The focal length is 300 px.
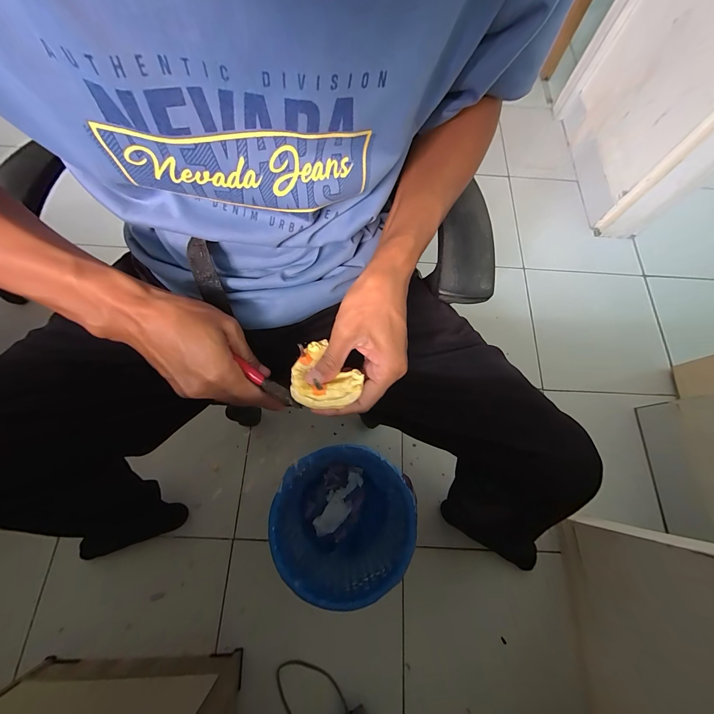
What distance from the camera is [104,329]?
0.24 metres

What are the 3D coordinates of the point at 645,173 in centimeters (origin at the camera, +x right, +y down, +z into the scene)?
(83.2, -52.8, 87.7)

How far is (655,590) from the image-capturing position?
20.53 inches

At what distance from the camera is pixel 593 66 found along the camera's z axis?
3.496 ft

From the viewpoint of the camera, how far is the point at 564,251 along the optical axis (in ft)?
4.10

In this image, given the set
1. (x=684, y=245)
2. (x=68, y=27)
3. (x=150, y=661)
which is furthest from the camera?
(x=684, y=245)

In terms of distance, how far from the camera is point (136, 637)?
665 mm

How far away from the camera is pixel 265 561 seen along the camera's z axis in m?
0.72

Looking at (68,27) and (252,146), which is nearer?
(68,27)

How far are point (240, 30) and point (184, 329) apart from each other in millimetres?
186

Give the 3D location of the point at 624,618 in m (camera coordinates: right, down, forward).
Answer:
(0.500, 0.490, 0.570)

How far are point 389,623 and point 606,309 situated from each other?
1.22m

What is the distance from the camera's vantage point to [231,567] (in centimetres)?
70.7

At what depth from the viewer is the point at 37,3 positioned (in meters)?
0.13

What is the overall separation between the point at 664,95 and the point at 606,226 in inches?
13.39

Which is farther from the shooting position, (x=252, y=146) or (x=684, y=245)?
(x=684, y=245)

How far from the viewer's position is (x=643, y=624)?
53.9 cm

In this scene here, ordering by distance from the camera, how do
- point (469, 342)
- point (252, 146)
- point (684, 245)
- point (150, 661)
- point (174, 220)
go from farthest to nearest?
point (684, 245), point (150, 661), point (469, 342), point (174, 220), point (252, 146)

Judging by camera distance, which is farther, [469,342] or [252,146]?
[469,342]

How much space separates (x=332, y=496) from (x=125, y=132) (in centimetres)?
73.0

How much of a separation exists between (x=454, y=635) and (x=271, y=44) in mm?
958

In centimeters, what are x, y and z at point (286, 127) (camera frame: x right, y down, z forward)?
(-4.6, -14.8, 19.7)

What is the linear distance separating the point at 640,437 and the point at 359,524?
2.656ft
